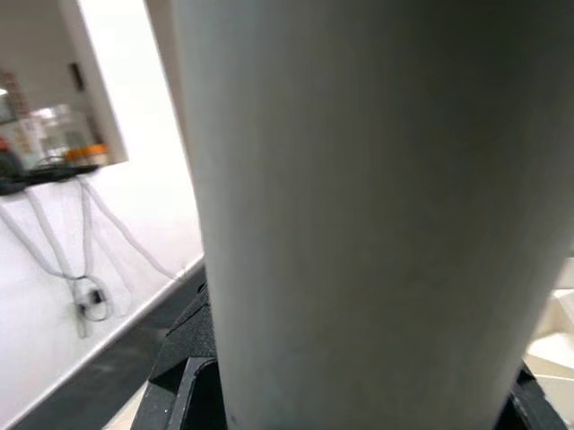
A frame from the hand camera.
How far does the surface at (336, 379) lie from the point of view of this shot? 0.051 metres.
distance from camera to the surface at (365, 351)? 0.047 metres.
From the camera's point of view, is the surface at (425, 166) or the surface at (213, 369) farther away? The surface at (213, 369).
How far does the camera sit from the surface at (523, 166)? 0.039 metres.
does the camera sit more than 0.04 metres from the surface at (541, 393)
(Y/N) Y.
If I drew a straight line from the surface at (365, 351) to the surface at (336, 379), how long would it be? 0.007 metres.
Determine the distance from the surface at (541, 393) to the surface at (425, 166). 0.056 metres.
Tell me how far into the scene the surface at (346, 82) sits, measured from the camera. 0.034 metres.
